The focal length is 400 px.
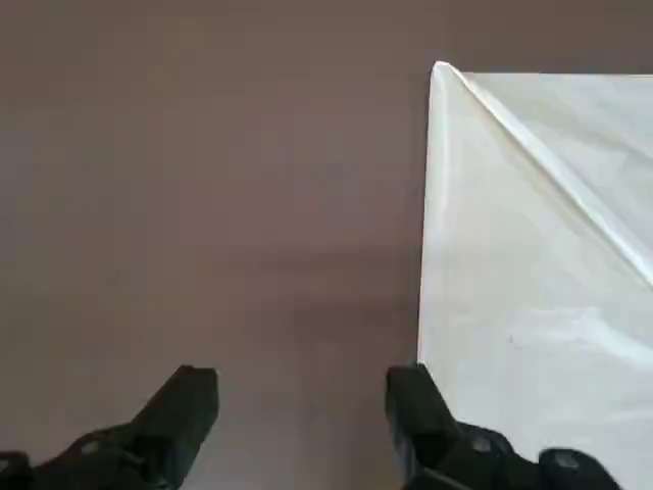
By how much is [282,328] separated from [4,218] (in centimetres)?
44.4

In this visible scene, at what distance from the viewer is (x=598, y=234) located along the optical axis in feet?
1.876

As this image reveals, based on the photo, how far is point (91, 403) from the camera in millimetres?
621

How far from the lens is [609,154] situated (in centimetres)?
55.3

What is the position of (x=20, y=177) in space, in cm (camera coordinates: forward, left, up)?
(57.5, 45.4, 10.6)

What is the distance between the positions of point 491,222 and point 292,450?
18.50 inches

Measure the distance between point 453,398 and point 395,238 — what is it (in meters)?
0.268

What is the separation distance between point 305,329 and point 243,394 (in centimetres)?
14.6

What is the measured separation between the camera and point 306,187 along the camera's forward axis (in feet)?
1.861

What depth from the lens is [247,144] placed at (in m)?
0.561

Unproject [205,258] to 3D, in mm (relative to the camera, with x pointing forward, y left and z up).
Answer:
(585, 184, -14)

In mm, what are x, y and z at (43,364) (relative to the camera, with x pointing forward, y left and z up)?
(613, 449, -182)

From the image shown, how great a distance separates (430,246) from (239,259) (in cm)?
28.1

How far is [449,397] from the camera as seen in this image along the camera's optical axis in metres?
0.609

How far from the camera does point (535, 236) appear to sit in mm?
574

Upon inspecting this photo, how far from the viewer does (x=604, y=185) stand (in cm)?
55.8

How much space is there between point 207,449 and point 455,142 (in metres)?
0.608

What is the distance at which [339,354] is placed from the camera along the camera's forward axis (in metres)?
0.603
